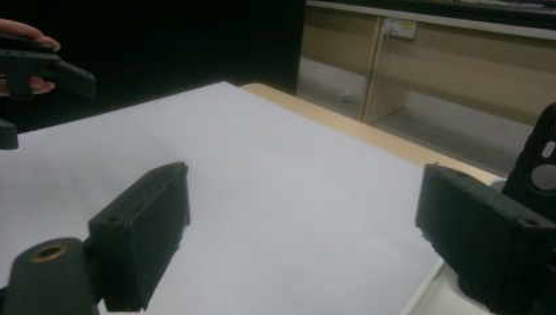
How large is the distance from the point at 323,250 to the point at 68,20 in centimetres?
116.5

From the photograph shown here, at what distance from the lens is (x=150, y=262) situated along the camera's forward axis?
2.76 inches

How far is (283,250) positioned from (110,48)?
116.2 centimetres

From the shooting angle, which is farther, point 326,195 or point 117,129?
point 117,129

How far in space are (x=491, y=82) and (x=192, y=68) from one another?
141.4cm

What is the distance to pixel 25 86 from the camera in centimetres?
26.4

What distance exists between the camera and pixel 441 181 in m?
0.09

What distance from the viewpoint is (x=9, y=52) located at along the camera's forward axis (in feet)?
0.83

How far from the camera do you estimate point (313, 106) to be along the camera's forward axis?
2.038 ft

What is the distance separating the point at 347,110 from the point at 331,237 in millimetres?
1919

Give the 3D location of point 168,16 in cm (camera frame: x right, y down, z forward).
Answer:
(-46.7, -60.3, 122.2)

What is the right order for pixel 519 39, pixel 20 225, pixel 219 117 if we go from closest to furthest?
pixel 20 225 < pixel 219 117 < pixel 519 39

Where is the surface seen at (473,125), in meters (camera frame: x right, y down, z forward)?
(1.358, -0.226, 1.997)

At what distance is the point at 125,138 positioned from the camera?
1.463 feet

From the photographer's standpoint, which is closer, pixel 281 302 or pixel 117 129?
pixel 281 302

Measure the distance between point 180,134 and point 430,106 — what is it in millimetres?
2224

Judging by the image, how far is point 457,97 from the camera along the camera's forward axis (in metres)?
1.46

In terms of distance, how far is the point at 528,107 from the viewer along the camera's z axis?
4.194 ft

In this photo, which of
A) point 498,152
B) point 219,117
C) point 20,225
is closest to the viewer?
point 20,225

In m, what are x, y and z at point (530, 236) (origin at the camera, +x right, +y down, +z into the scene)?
(0.054, 0.017, 0.062)

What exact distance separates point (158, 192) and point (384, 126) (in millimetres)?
1982

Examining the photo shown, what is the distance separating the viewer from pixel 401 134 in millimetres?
1831
